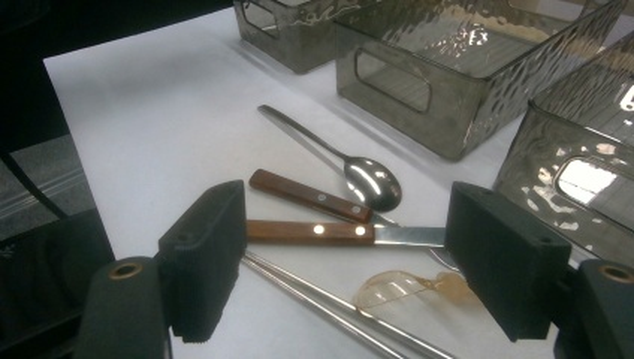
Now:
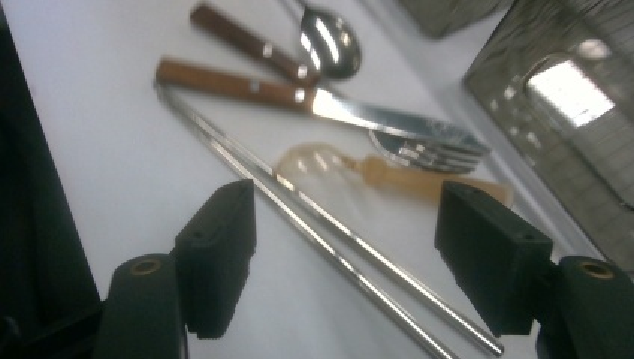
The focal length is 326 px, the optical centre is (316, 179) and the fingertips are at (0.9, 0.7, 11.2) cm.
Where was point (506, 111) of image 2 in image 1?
[545, 208]
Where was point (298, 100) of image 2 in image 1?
[360, 235]
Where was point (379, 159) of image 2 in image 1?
[451, 274]
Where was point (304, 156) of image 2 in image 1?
[380, 286]
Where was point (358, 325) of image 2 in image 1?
out of view
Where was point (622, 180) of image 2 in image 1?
out of view
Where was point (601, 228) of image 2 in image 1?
out of view
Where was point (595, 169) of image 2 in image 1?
out of view
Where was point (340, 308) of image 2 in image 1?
out of view
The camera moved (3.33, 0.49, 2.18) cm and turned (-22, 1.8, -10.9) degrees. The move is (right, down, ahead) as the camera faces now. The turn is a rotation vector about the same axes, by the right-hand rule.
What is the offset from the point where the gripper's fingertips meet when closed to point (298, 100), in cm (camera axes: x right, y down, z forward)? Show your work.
Match in image 1: (360, 235)
Lens distortion: small
Without the rotation = (360, 235) rotated by (22, -1.8, 10.9) degrees = (350, 115)
Shift in x = 350 - 298 = 52 px
Pixels from centre = 350 - 316 = 34 px
Depth = (focal length * move right - pixels from centre * move ahead) / shift = (326 * 3.33 - 34 * 2.18) / 52 = (1085.58 - 74.12) / 52 = 1011.46 / 52 = 19.5 cm
Right of the camera = (x - centre x) * depth / focal length = (298 - 316) * 19.5 / 326 = -1.1 cm
Down from the camera = (y - centre y) * depth / focal length = (100 - 179) * 19.5 / 326 = -4.7 cm
Offset = (right, down, depth) - fingertips = (-1.1, -4.7, 19.5) - (0.9, 0.7, 11.2) = (-2.0, -5.4, 8.3) cm
Between the fingers? no
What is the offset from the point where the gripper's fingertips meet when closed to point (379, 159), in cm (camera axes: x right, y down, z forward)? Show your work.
Match in image 1: (451, 274)
Lens distortion: small
Without the rotation = (451, 274) rotated by (22, -1.8, 10.9) degrees = (425, 168)
Shift in x = 425 - 379 = 46 px
Pixels from centre = 425 - 316 = 109 px
Depth = (focal length * move right - pixels from centre * move ahead) / shift = (326 * 3.33 - 109 * 2.18) / 46 = (1085.58 - 237.62) / 46 = 847.96 / 46 = 18.4 cm
Right of the camera = (x - centre x) * depth / focal length = (379 - 316) * 18.4 / 326 = 3.6 cm
Down from the camera = (y - centre y) * depth / focal length = (159 - 179) * 18.4 / 326 = -1.1 cm
Offset = (right, down, depth) - fingertips = (3.6, -1.1, 18.4) - (0.9, 0.7, 11.2) = (2.7, -1.8, 7.2) cm
Between the fingers? no
